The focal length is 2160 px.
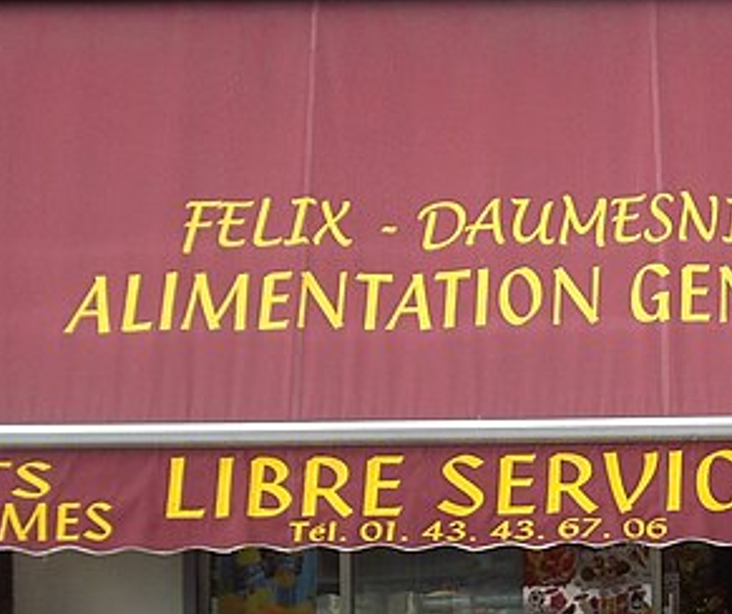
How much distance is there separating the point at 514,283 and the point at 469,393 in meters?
0.55

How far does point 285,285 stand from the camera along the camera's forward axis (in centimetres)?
867

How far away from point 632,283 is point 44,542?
2.50m

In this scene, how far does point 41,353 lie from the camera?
862 centimetres

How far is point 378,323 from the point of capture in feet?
28.0

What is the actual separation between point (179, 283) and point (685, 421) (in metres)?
2.15

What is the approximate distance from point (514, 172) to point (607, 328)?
2.73ft

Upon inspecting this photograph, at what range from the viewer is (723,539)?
25.6 feet

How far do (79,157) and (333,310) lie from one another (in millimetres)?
1361

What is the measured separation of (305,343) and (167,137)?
1.23 meters

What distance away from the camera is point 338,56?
366 inches

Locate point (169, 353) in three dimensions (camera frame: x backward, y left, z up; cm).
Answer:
(-856, 77, -19)

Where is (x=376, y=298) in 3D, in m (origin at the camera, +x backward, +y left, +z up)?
(-8.59, -0.04, 0.03)

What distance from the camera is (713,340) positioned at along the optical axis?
8.36 m

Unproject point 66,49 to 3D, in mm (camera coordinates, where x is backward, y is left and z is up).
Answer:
(-9478, 1282, 1102)

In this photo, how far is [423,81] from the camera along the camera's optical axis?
361 inches

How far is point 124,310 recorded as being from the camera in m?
8.68

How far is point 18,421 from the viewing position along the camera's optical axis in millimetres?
8370
